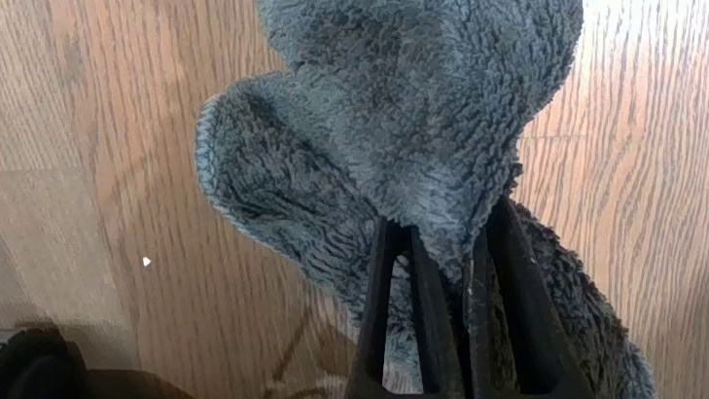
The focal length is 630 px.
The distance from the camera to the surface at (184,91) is 0.468 metres.
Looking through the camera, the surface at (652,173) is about 0.462 metres away.
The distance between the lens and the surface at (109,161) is 0.496 metres.
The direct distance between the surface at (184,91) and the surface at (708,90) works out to 0.382 metres.
